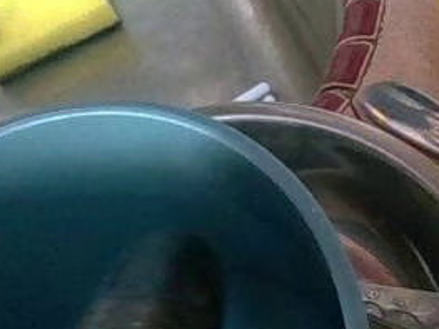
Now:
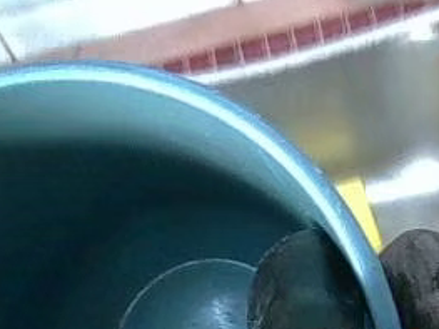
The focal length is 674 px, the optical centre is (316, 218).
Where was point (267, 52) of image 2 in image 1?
out of view
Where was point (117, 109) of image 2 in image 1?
out of view
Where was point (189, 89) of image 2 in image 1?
moved
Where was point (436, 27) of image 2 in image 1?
out of view
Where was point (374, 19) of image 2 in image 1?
out of view
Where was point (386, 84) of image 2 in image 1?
out of view
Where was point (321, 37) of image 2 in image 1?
out of view
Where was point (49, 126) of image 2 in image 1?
out of view
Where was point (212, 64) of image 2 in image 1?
out of view
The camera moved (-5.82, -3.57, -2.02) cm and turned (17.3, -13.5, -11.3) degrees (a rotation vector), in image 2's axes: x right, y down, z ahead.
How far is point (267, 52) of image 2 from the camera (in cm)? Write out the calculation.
Match in image 1: out of view, so can't triangulate
Depth by eye ≈ 46.5 cm
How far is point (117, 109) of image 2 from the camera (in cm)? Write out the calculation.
Match in image 1: out of view, so can't triangulate
Depth by eye ≈ 6.9 cm
